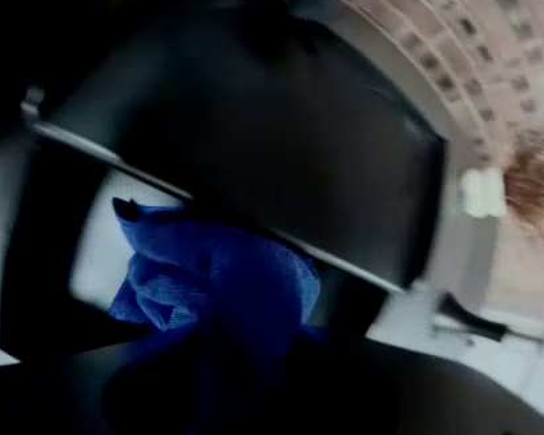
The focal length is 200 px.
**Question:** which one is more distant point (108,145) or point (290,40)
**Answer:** point (290,40)

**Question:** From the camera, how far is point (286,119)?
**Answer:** 0.099m

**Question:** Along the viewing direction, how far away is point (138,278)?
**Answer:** 0.097m

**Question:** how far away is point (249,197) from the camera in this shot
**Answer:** 0.092m

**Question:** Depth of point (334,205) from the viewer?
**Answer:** 0.108m

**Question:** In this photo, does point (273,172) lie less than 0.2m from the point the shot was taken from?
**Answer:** yes

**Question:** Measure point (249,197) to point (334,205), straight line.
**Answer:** 0.047m

